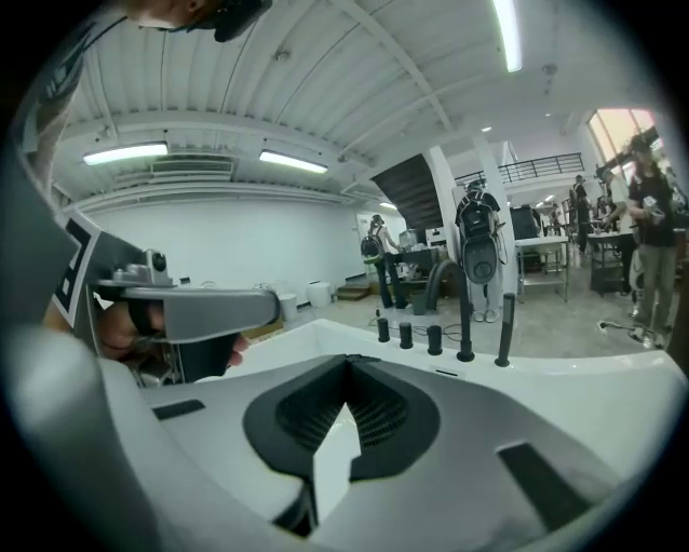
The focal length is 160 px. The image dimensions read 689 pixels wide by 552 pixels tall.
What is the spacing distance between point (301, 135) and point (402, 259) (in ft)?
7.947

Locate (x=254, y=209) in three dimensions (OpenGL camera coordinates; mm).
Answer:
(-1842, 1365, -2943)

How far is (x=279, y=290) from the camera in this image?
3111mm

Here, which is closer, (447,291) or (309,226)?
(447,291)

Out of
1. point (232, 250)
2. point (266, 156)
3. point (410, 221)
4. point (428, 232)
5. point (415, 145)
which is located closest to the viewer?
point (266, 156)

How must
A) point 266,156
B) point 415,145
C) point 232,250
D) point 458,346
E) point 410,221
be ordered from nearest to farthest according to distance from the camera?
point 458,346
point 266,156
point 415,145
point 232,250
point 410,221

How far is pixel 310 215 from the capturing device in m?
3.822

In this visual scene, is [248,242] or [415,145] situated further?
[248,242]

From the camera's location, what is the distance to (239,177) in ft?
8.449

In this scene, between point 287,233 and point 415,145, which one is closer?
point 415,145

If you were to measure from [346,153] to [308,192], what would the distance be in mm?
1244

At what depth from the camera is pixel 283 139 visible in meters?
1.780

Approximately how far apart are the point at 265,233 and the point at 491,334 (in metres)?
3.875

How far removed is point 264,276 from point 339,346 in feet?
9.205

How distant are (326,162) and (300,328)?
318.7 centimetres

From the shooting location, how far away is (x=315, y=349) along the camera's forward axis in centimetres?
89.9

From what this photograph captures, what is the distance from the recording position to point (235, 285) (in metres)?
2.705

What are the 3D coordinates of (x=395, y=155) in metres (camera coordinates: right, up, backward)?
(0.952, 2.246, -2.537)

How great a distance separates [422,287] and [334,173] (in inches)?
117.81

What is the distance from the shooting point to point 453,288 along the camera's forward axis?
2.429m

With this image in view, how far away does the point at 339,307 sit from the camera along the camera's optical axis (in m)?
3.201

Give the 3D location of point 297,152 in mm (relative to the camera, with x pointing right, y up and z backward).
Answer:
(-810, 2118, -2350)

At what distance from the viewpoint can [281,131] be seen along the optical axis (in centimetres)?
166.9
